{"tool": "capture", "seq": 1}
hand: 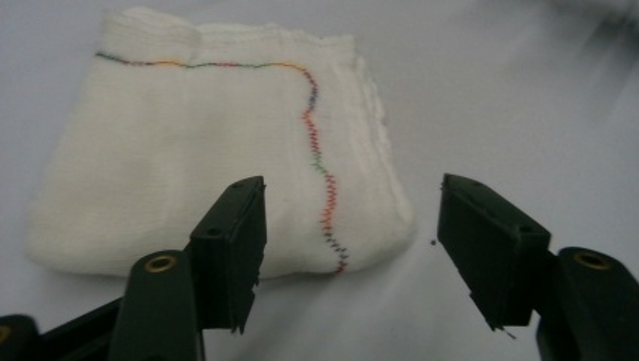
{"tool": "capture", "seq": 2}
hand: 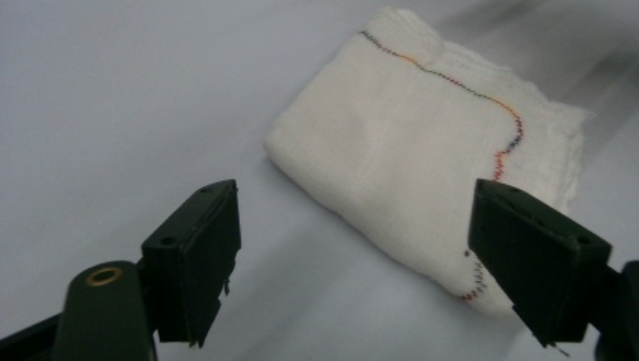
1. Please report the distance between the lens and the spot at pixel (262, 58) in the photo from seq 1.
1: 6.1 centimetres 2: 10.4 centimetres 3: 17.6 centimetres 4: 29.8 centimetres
3
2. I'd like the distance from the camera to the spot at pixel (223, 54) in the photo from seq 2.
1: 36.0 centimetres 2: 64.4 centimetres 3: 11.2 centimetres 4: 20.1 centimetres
4
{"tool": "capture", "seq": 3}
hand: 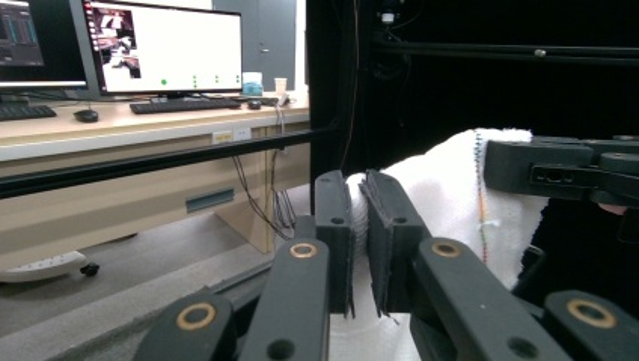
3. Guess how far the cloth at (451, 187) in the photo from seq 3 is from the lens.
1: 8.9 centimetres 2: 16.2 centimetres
2
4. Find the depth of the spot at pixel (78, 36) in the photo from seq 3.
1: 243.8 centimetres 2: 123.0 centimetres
2
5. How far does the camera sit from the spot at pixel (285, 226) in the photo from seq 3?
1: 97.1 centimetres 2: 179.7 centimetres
2
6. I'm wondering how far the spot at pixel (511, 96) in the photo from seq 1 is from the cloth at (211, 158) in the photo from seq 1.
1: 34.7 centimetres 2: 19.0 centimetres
2
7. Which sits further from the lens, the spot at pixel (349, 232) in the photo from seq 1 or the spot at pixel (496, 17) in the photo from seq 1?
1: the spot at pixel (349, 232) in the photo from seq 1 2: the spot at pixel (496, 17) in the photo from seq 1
2
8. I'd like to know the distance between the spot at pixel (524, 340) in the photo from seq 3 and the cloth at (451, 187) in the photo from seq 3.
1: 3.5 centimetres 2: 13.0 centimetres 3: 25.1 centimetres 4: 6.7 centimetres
2
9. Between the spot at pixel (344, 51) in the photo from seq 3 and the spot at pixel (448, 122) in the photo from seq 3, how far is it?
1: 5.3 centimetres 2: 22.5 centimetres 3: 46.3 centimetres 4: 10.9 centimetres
3
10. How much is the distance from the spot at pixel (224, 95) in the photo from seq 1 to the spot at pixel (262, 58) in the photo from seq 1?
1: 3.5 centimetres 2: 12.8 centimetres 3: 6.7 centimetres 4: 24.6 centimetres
1
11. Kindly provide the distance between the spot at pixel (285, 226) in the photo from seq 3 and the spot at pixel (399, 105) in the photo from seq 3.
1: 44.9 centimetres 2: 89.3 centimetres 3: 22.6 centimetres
2
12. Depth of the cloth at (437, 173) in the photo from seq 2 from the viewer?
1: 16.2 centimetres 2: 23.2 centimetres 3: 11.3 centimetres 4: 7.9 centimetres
1
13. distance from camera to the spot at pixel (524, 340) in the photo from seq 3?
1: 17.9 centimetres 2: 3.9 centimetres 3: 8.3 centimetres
2
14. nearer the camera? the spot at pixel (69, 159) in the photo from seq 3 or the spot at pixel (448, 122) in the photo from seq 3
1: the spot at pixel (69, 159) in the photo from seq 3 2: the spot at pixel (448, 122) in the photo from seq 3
1
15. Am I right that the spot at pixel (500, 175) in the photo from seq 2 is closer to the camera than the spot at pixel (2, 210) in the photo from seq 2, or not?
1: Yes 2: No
2
